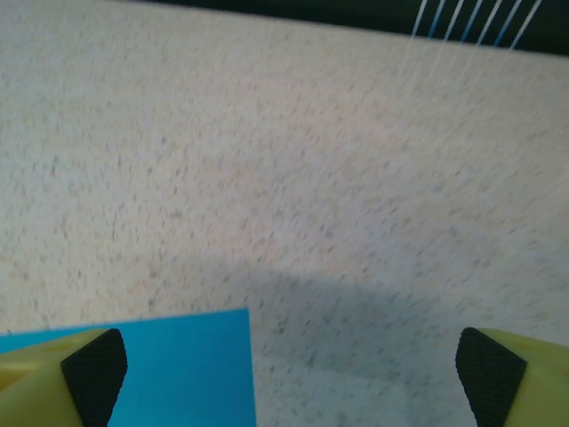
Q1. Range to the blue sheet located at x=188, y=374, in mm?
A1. 173

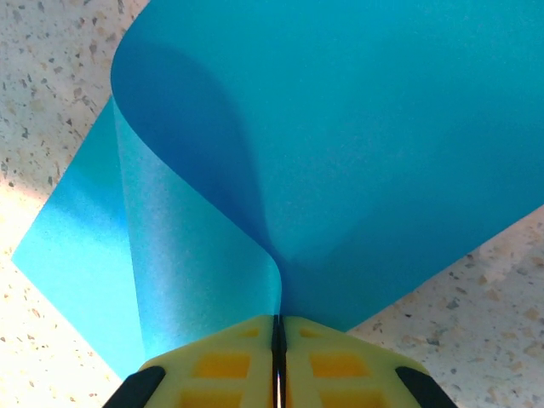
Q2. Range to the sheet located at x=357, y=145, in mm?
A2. 79

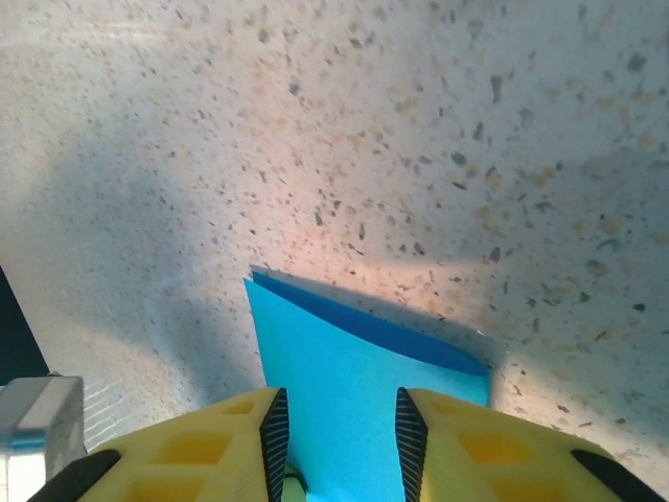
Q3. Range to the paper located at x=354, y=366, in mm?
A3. 133

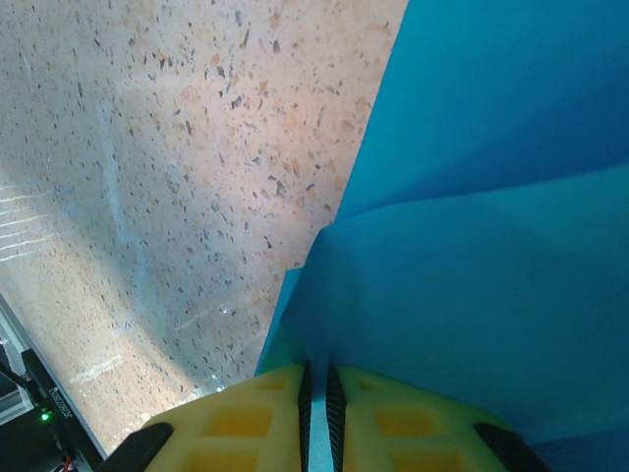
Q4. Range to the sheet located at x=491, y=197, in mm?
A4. 56

